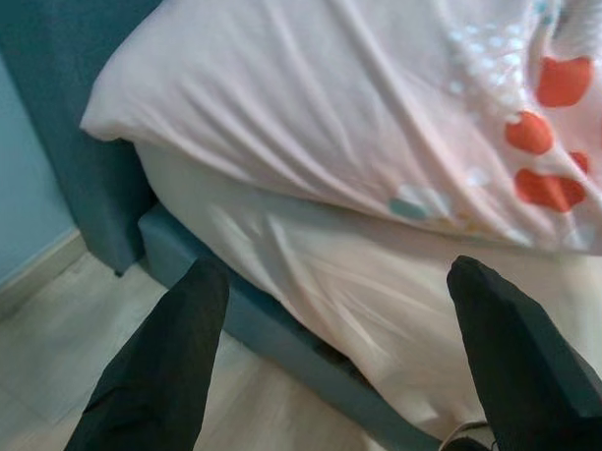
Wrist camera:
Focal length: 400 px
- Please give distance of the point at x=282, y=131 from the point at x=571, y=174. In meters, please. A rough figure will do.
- 0.16 m
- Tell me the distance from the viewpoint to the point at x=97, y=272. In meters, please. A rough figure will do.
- 0.67 m
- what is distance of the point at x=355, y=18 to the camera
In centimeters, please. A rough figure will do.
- 23 cm
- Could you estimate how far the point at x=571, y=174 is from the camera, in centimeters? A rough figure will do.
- 21 cm
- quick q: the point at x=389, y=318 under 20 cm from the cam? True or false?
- False
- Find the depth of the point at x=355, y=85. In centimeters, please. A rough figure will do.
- 23 cm
